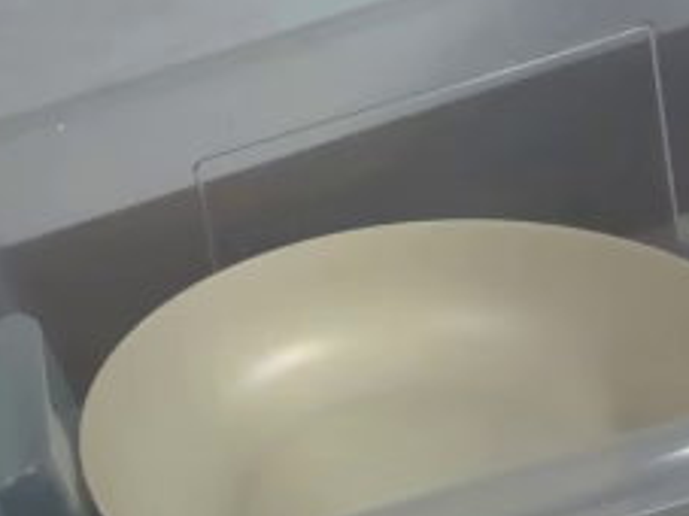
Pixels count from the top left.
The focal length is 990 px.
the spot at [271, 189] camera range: 16 in.
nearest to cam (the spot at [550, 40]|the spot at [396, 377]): The spot at [396, 377].
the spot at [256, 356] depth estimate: 14 in.
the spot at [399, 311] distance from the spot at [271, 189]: 3 in.
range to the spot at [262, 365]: 14 in.
